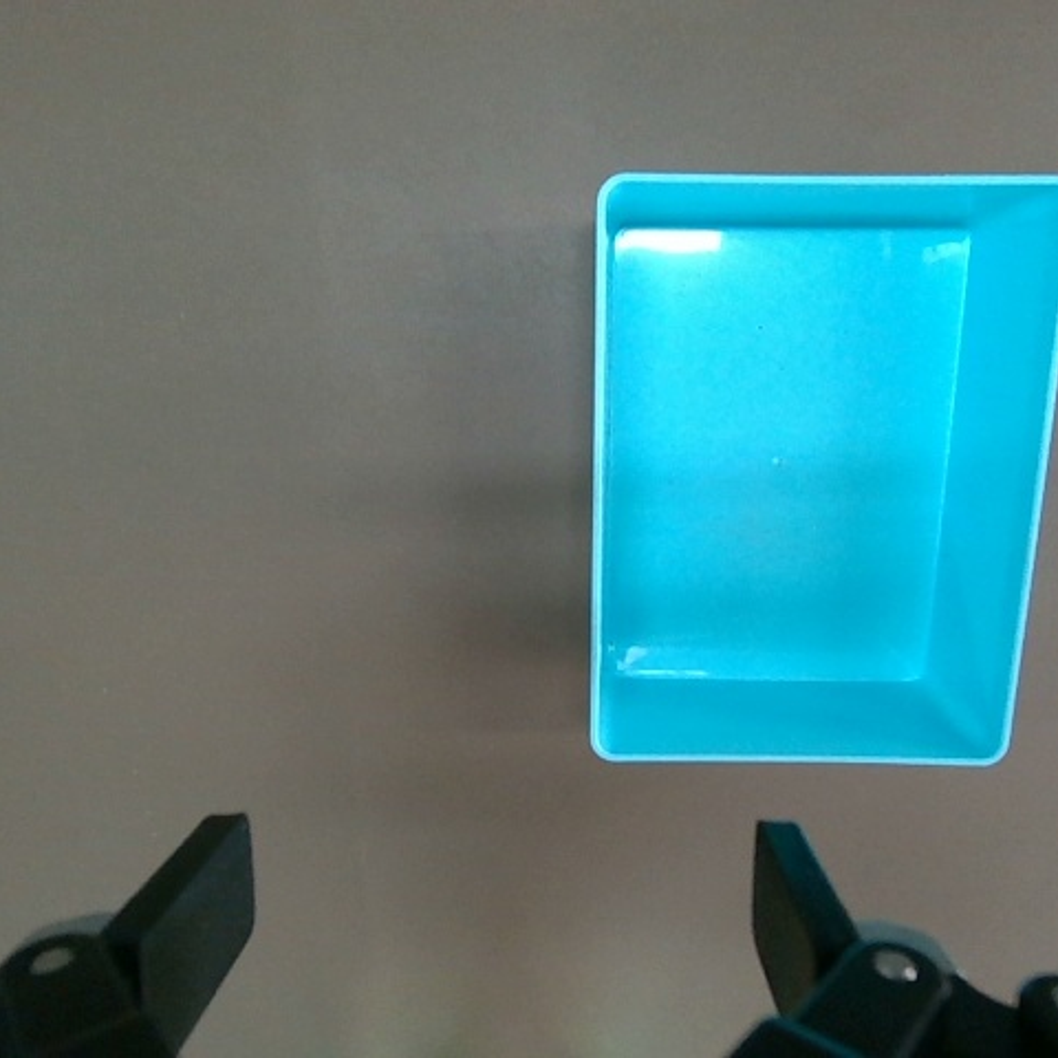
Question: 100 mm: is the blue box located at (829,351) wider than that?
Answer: Yes.

